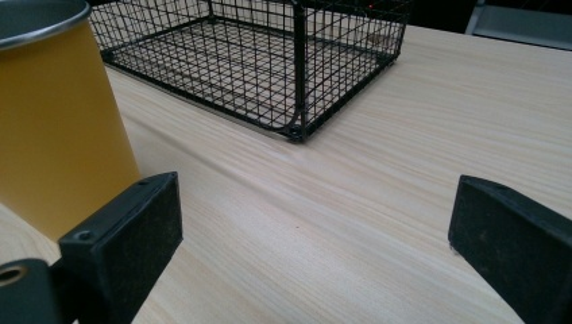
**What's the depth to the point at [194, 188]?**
About 20.1 centimeters.

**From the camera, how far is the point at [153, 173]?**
Roughly 21.2 centimeters.

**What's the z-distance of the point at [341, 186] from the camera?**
The depth is 19.8 centimeters.

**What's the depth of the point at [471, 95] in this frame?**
It's about 28.3 centimeters away.

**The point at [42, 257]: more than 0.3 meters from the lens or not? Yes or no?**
no

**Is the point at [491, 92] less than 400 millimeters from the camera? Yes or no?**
yes

